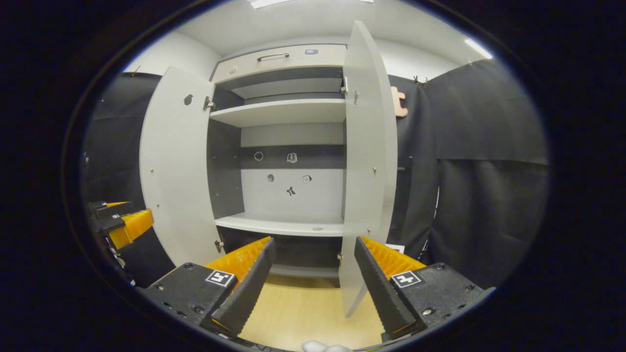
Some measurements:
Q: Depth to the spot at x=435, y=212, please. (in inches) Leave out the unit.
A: 35.8
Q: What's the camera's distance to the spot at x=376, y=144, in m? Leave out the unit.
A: 0.191
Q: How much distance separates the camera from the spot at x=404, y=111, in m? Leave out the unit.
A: 0.865
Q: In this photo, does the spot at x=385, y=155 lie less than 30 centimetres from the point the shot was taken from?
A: Yep
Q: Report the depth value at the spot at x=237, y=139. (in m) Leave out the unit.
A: 0.700
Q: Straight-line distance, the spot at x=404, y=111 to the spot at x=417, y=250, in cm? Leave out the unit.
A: 125.4
